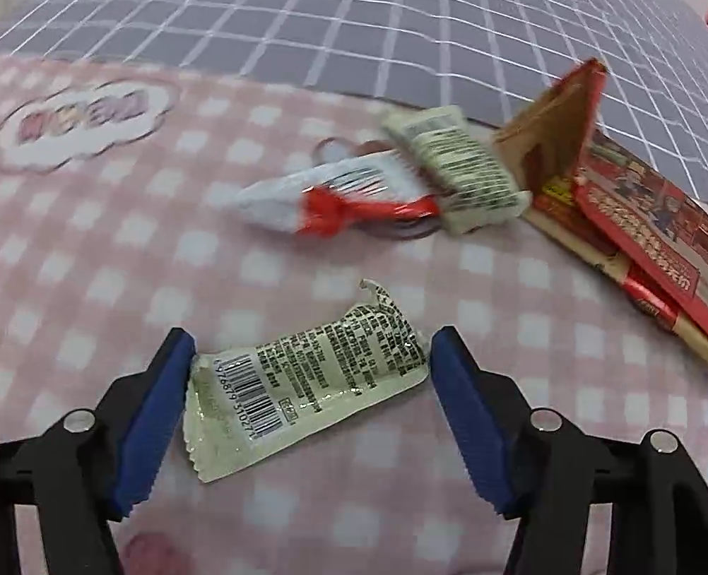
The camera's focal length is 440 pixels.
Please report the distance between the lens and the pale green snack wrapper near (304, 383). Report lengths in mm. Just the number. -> 123
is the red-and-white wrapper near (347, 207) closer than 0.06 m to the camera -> no
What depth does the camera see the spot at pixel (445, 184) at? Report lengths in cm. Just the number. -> 15.6
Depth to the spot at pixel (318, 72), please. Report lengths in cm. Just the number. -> 19.9
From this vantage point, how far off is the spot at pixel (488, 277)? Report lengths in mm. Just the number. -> 154
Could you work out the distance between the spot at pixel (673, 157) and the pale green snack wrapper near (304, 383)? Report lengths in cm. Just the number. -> 26.1
